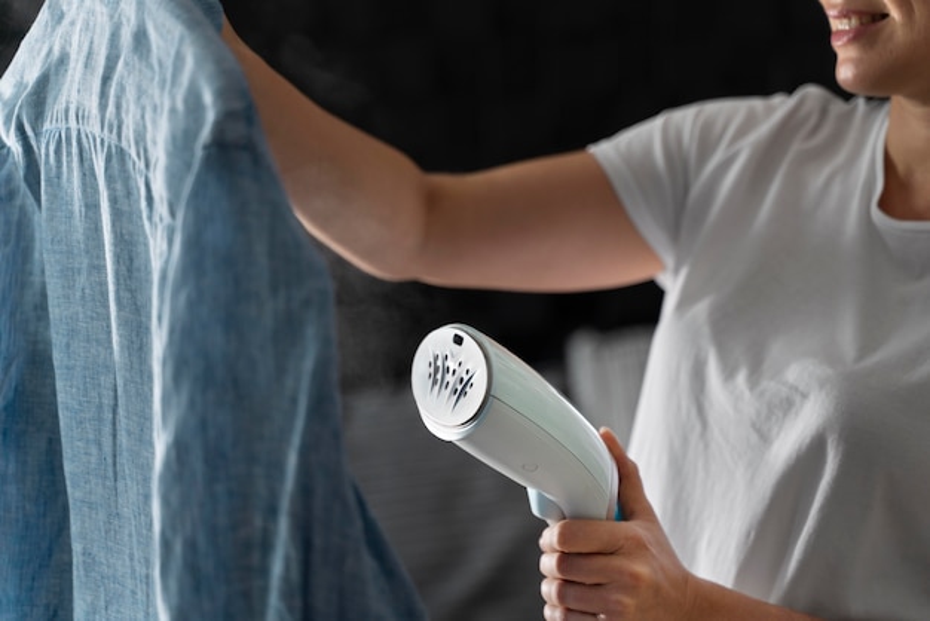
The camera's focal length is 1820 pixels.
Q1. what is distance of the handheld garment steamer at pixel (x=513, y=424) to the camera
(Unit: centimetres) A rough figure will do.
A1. 127 centimetres

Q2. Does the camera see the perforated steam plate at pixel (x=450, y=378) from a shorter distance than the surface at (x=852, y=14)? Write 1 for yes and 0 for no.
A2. 1

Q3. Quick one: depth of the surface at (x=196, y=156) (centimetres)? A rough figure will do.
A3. 107 centimetres

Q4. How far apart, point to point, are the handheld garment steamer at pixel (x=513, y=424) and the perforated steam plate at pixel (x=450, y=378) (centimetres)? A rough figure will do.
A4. 5 centimetres

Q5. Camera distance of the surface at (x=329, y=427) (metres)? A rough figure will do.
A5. 1.06 metres

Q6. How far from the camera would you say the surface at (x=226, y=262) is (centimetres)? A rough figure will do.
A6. 107 centimetres

